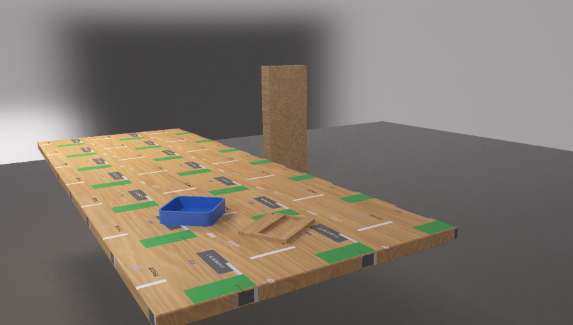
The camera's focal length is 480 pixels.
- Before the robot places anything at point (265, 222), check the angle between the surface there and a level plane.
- 1°
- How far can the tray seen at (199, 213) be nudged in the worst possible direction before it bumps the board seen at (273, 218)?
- 85 mm
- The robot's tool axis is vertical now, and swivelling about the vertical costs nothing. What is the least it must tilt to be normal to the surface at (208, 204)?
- 90°
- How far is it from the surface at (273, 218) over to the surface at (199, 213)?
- 167 mm
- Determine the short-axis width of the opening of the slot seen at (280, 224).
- 45 mm
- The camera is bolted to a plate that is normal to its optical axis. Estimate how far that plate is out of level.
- 77°
